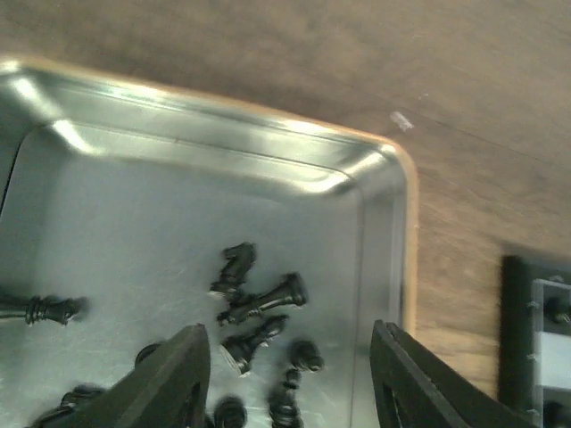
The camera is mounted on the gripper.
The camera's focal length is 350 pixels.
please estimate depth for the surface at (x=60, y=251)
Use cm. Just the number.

16.3

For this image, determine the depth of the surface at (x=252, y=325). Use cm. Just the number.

18.0

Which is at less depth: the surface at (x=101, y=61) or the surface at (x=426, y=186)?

surface at (x=101, y=61)

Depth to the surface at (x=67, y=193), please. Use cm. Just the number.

16.8

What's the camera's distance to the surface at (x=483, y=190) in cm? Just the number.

24.5

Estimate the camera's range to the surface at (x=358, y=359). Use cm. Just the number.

8.2

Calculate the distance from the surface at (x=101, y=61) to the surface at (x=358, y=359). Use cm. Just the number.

19.6

